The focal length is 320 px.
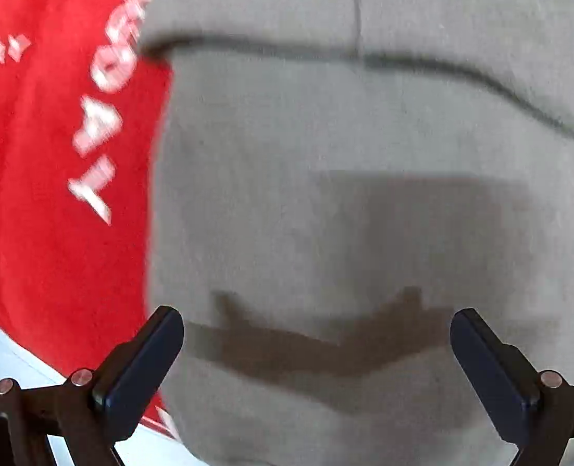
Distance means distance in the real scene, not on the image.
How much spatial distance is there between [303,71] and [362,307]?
0.394ft

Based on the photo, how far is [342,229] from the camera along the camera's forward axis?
0.149 m

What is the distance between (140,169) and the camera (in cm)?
17.3

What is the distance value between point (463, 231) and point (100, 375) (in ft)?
0.527

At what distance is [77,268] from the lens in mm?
192

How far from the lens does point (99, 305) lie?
0.633 ft

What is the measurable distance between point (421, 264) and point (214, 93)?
135mm

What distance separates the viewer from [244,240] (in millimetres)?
156

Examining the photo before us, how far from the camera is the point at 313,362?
0.160 m

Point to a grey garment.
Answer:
(416, 174)

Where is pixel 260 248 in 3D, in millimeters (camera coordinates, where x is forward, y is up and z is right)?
(155, -7, -13)

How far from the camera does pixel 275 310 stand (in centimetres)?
15.9

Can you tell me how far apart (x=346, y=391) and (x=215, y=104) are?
0.169 metres

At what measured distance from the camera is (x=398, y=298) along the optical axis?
0.149m

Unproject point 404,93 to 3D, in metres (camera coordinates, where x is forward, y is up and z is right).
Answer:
(0.137, 0.067, 0.057)
